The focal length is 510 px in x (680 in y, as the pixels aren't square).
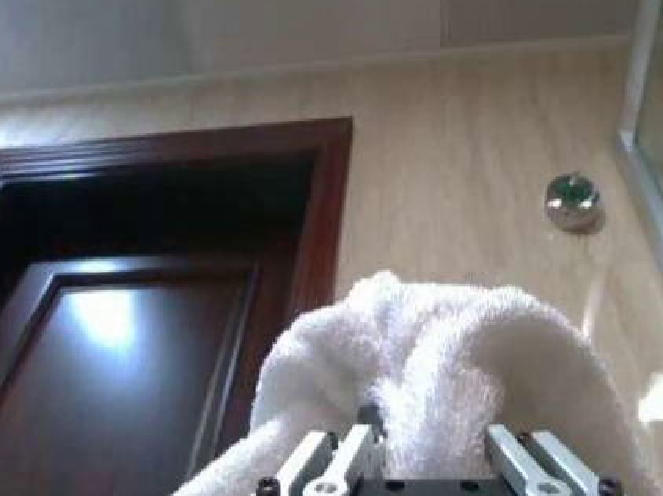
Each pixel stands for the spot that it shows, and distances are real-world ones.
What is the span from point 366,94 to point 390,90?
0.055 m

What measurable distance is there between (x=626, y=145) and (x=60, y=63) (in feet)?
4.410

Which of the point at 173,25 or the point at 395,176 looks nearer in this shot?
the point at 395,176

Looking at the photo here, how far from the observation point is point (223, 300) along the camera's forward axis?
40.18 inches

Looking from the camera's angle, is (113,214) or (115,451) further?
(113,214)

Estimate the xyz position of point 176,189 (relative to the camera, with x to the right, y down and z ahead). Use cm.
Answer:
(-32.0, -9.4, 113.0)

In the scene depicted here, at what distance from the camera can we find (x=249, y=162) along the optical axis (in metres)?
1.083

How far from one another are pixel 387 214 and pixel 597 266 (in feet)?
1.182

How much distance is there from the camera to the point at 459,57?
1221 millimetres

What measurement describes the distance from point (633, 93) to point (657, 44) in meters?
0.072

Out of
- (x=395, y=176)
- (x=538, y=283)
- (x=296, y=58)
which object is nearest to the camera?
(x=538, y=283)

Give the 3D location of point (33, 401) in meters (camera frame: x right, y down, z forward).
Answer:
(-0.512, 0.201, 0.956)

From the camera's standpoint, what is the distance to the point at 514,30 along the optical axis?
1.187 m

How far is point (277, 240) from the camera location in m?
1.091

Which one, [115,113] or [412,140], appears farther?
[115,113]

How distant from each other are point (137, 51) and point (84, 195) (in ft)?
1.111

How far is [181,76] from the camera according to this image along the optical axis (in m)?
1.358

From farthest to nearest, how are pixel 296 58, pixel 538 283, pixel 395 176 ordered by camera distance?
1. pixel 296 58
2. pixel 395 176
3. pixel 538 283

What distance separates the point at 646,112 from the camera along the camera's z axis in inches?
34.55

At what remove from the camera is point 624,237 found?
779mm

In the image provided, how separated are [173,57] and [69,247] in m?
0.422

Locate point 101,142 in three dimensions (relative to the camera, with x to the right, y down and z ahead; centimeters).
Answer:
(-50.2, -17.6, 120.5)

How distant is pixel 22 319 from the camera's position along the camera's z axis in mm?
1091
